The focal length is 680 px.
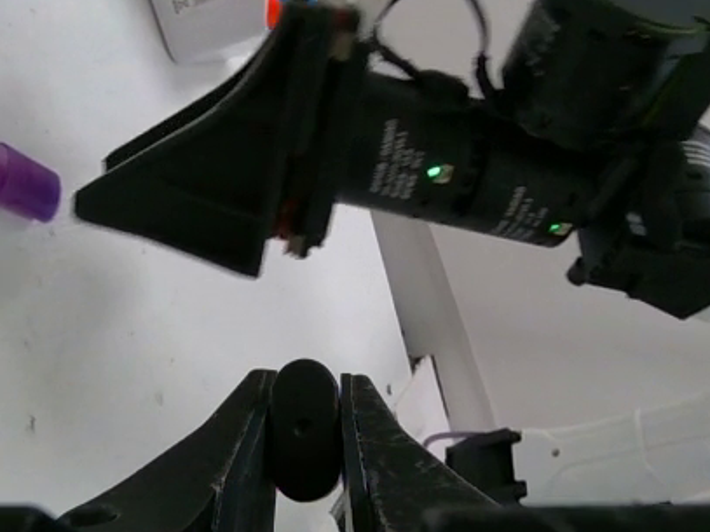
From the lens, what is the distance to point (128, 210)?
26.5 centimetres

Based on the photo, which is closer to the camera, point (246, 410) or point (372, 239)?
point (246, 410)

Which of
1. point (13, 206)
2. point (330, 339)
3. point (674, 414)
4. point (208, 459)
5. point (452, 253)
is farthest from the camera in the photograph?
point (452, 253)

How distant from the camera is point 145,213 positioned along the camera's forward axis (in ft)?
0.87

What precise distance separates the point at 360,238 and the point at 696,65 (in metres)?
0.52

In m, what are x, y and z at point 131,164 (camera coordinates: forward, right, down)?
(0.259, -0.085, -0.038)

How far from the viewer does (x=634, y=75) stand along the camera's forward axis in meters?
0.24

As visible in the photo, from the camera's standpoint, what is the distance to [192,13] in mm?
441

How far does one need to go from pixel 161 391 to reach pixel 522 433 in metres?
0.32

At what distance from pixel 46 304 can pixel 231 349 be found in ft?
0.52

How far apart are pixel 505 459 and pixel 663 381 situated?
1.423ft

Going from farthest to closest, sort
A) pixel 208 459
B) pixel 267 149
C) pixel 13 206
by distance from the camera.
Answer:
pixel 13 206
pixel 267 149
pixel 208 459

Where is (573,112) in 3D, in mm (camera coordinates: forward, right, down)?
(250, 78, -55)

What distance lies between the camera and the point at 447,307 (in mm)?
899

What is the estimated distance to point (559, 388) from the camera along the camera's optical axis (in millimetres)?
904

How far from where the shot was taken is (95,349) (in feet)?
1.07

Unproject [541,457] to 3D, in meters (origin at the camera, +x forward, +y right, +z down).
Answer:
(0.535, 0.148, 0.152)

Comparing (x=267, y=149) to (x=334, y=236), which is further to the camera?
(x=334, y=236)

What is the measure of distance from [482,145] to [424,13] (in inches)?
23.87

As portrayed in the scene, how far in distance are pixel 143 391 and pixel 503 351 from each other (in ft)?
2.06

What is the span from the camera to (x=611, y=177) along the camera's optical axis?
27.9 cm

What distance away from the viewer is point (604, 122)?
0.834 ft

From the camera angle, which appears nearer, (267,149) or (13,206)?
(267,149)
